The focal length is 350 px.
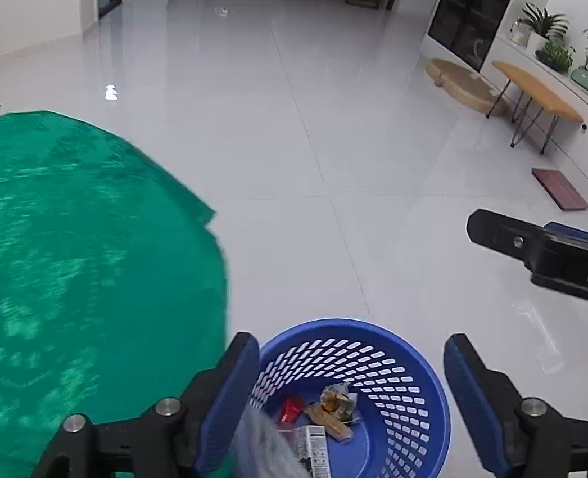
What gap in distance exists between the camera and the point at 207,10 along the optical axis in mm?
2223

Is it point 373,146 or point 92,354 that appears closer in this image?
point 92,354

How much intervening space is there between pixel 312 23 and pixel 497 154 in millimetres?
1694

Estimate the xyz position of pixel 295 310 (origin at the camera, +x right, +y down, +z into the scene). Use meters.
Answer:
(0.002, 0.143, 0.687)

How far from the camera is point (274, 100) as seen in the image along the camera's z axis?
1.269m

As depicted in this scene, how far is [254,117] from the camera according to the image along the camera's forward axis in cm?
116.5

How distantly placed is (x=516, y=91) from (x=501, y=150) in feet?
1.874

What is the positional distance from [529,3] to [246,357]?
236.6cm

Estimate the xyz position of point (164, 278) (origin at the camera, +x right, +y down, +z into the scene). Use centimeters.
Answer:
(-7.5, 2.2, 18.9)

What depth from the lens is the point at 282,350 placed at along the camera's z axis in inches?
15.53

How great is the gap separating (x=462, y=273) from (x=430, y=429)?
21.34 inches

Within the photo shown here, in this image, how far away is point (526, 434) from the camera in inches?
2.14

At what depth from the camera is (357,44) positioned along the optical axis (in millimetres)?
1964

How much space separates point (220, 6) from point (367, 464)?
9.944 feet

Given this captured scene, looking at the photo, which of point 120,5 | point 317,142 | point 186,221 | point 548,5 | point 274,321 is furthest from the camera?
point 120,5

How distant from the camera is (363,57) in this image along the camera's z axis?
1787 millimetres

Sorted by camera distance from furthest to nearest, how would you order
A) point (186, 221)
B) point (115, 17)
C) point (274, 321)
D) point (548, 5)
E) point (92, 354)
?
1. point (115, 17)
2. point (548, 5)
3. point (274, 321)
4. point (186, 221)
5. point (92, 354)

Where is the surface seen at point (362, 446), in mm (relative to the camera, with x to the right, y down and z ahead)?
(98, 329, 470)

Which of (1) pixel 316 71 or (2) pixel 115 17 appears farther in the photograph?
(2) pixel 115 17

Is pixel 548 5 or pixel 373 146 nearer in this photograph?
pixel 373 146

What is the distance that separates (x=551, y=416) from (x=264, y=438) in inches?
6.06

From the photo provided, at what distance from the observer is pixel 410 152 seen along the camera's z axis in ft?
3.758

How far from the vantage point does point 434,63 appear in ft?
5.870
